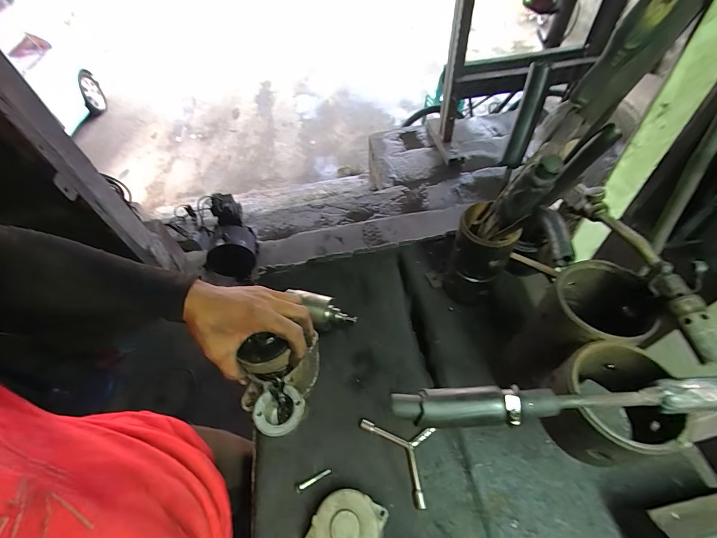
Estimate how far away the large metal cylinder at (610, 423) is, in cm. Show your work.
Edge pixels: (541, 422), (690, 422)
Physical span: about 13.1 cm
Span in pixels = 690 - 541 = 149 px
Focal length: about 340 px
Distance from the camera = focal length * physical span / span in pixels = 340 * 13.1 / 149 = 29.9 cm
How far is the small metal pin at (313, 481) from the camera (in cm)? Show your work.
Edge pixels: (295, 490), (331, 469)
Physical span: about 5.6 cm
Span in pixels = sqrt((331 - 295)^2 + (490 - 469)^2) = 42 px
Distance from the camera = focal length * physical span / span in pixels = 340 * 5.6 / 42 = 45.3 cm
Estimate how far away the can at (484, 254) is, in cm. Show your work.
Edge pixels: (492, 203), (449, 297)
Physical span: about 16.1 cm
Span in pixels = sqrt((492 - 449)^2 + (297 - 203)^2) = 103 px
Distance from the camera = focal length * physical span / span in pixels = 340 * 16.1 / 103 = 53.1 cm
